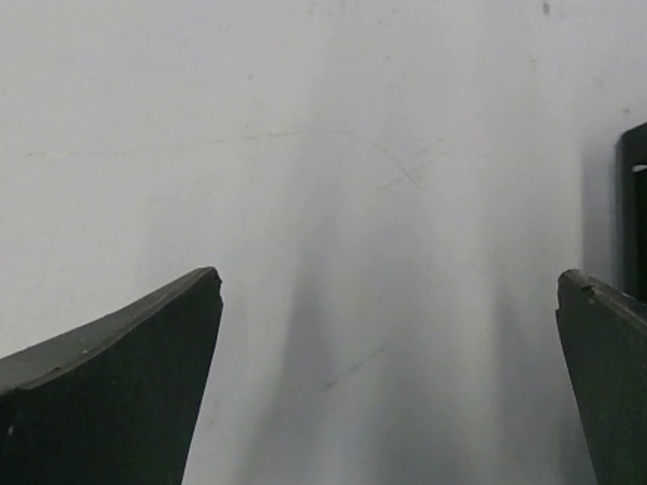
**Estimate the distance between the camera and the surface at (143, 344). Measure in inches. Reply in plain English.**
The camera sees the surface at (143, 344) at a depth of 4.3 inches.

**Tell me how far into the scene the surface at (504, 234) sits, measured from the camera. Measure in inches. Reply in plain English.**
The depth of the surface at (504, 234) is 8.2 inches.

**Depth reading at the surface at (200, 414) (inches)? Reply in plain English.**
Judging by eye, the surface at (200, 414) is 8.0 inches from the camera.

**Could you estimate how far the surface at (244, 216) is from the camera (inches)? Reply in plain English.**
In camera coordinates, the surface at (244, 216) has a depth of 9.0 inches.

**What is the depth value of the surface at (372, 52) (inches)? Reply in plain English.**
In camera coordinates, the surface at (372, 52) has a depth of 9.9 inches.

